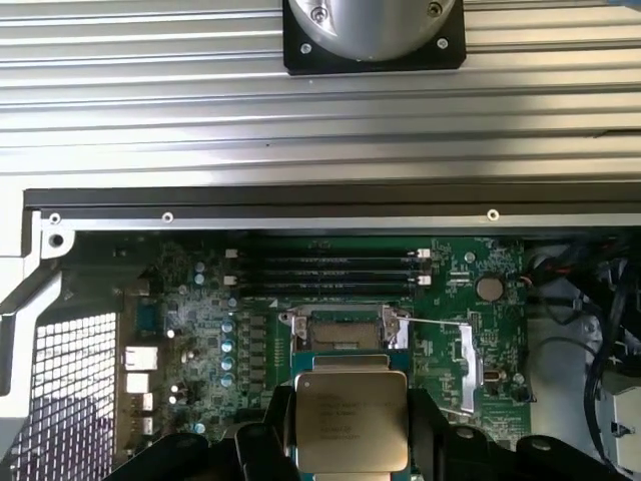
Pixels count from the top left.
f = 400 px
The spot at pixel <476, 378> appears at a camera distance of 257 mm.
The spot at pixel <205, 164> sits 357 mm from the camera.
The distance from the camera to the spot at pixel <288, 305> minus the distance to the spot at pixel <319, 456> comes out to 194 mm.
The scene depth at the spot at pixel <598, 277> is 311 mm.
The spot at pixel <17, 201> is at a depth of 173 mm.
The range from the camera to the spot at pixel <567, 290> is 332 mm.
